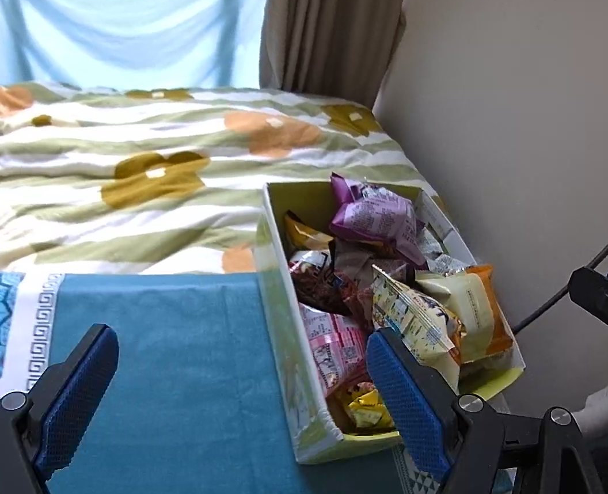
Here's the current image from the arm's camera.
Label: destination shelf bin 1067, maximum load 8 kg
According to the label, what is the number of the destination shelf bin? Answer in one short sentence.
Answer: The destination shelf bin is number 1067.
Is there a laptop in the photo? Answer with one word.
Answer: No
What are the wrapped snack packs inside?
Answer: An open box
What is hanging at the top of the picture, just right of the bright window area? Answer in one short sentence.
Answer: It is a brownish-grey curtain.
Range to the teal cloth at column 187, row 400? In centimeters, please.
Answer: approximately 34.0 centimetres
